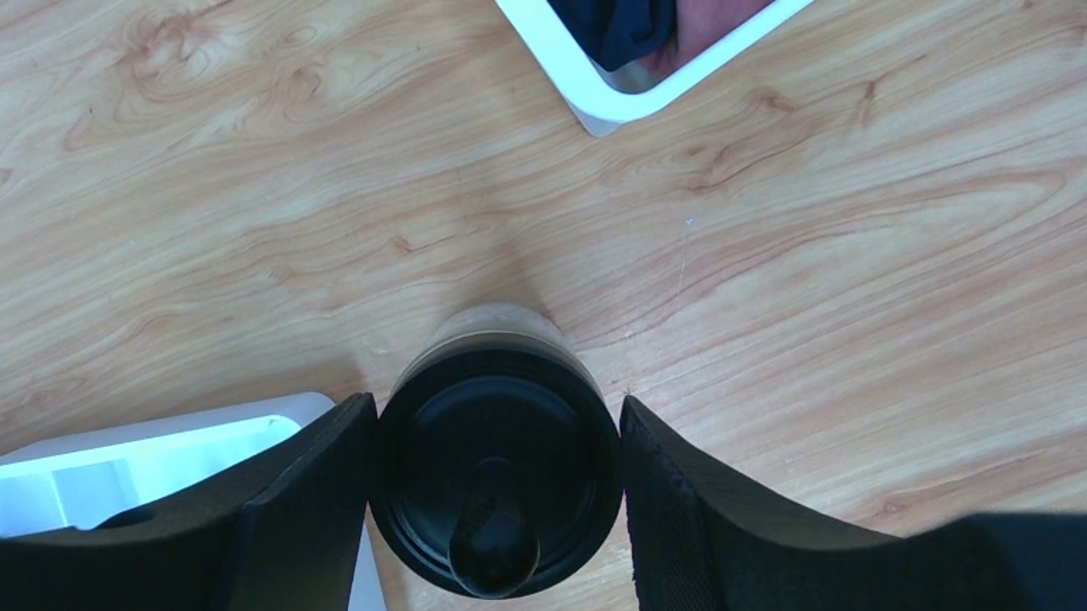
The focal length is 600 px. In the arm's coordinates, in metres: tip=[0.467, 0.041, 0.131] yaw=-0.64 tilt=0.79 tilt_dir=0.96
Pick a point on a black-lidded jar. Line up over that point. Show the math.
Black-lidded jar: at (497, 490)
Spot straight below the gripper: (495, 409)
Gap right in the picture ≈ 0.002 m
Gap up in the picture ≈ -0.010 m
Picture right, in the arm's axes = (cos(yaw), sin(yaw)) = (cos(-0.64), sin(-0.64)) = (0.802, -0.597)
Picture up, in the arm's axes = (-sin(yaw), cos(yaw)) = (0.597, 0.802)
Move = gap right × picture right + gap up × picture up = 0.002 × (0.802, -0.597) + (-0.010) × (0.597, 0.802) = (-0.004, -0.009) m
Target = tip + move = (0.467, 0.041) + (-0.004, -0.009) = (0.463, 0.032) m
Distance to move = √((-0.004)² + (-0.009)²) = 0.010 m
Lined up already (within 0.02 m)? 0.010 < 0.02, so yes
